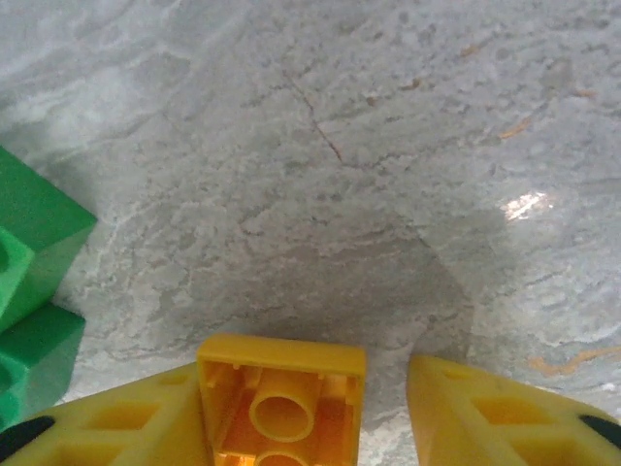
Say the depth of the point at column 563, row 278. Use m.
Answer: 0.078 meters
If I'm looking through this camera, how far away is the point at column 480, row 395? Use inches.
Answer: 2.8 inches
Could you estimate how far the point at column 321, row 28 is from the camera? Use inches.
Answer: 2.7 inches
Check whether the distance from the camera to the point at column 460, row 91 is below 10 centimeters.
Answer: yes
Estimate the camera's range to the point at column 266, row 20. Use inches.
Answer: 2.7 inches
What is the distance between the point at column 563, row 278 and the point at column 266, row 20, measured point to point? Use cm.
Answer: 7.8 centimeters
